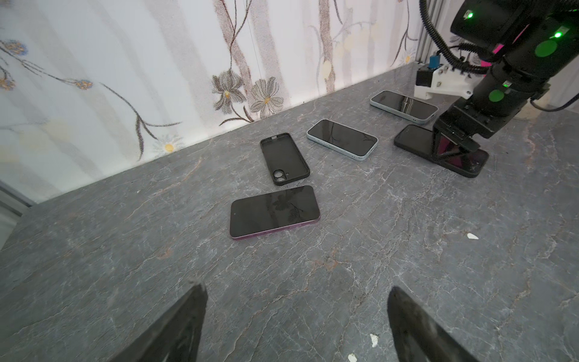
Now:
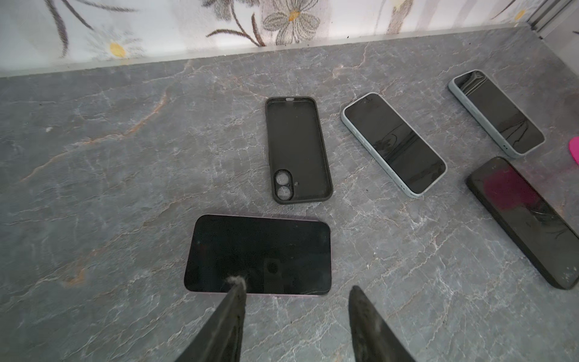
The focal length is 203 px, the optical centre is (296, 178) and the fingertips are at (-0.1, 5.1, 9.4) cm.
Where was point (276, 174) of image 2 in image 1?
[273, 173]
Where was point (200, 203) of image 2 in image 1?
[231, 199]
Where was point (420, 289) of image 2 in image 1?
[379, 203]
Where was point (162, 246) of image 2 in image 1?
[213, 225]
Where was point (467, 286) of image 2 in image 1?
[411, 193]
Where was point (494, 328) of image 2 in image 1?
[435, 208]
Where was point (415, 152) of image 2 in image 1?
[356, 138]
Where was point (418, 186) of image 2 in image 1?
[362, 152]
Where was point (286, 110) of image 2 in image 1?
[273, 143]
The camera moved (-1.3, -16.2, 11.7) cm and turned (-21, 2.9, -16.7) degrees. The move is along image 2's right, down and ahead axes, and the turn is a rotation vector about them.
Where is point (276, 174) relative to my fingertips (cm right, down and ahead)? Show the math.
Match in image 1: (273, 173)
Lens distortion: small
Without the rotation = (273, 173) rotated by (21, -2.9, 16.7) degrees = (274, 86)
Shift in y = 86 - 174 = -88 px
Pixels from centre = 86 - 178 = -92 px
Depth = (focal length * move down - pixels from centre * move ahead) / shift = (203 * (-16.2) - (-92) * 11.7) / (-88) = (-3288.6 - (-1076.4)) / (-88) = -2212.2 / (-88) = 25.1 cm
Right of the camera = (x - centre x) * depth / focal length = (276 - 296) * 25.1 / 203 = -2.5 cm
Down from the camera = (y - centre y) * depth / focal length = (174 - 178) * 25.1 / 203 = -0.5 cm
Offset = (right, down, depth) - fingertips = (-2.5, -0.5, 25.1) - (-0.1, 5.1, 9.4) = (-2.4, -5.6, 15.7) cm
Would closing now pinch that exact spot? no
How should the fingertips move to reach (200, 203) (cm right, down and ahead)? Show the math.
Match in image 1: (231, 199)
Lens distortion: small
Without the rotation = (231, 199) rotated by (21, -2.9, 16.7) degrees = (224, 101)
Shift in y = 101 - 203 = -102 px
Pixels from centre = 101 - 178 = -77 px
Depth = (focal length * move down - pixels from centre * move ahead) / shift = (203 * (-16.2) - (-77) * 11.7) / (-102) = (-3288.6 - (-900.9)) / (-102) = -2387.7 / (-102) = 23.4 cm
Right of the camera ≈ -11.1 cm
Down from the camera ≈ 2.7 cm
Offset = (right, down, depth) - fingertips = (-11.1, 2.7, 23.4) - (-0.1, 5.1, 9.4) = (-11.0, -2.4, 14.0) cm
Would closing now pinch that exact spot? no
